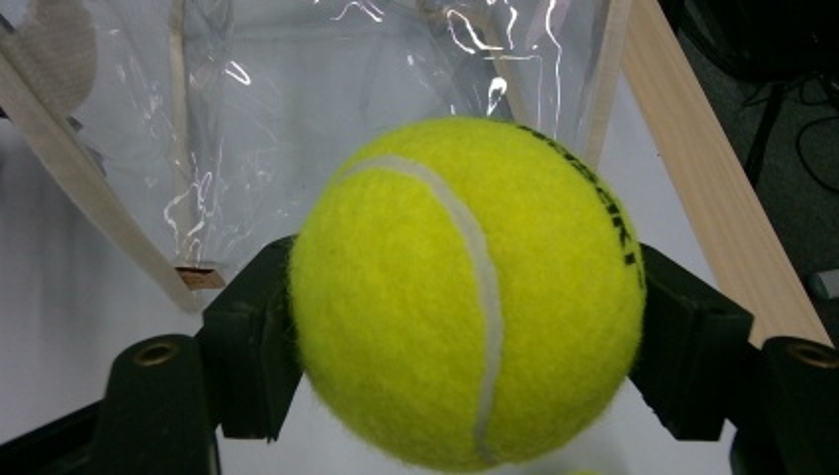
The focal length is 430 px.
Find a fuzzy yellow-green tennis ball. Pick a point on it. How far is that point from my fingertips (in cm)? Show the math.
Where the fingertips would meet: pixel (452, 262), depth: about 11.2 cm
Fuzzy yellow-green tennis ball: pixel (467, 274), depth: about 6.1 cm
Ahead = object depth - fingertip depth = 6.1 - 11.2 = -5.1 cm
Right of the fingertips: about -0.2 cm
Down from the fingertips: about -0.1 cm
Straight-line distance = sqrt(ahead^2 + right^2 + down^2) = sqrt((-5.1)^2 + (-0.2)^2 + (-0.1)^2) = 5.1 cm
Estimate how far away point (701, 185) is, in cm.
36.3
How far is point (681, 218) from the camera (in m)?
0.327
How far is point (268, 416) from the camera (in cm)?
7.0
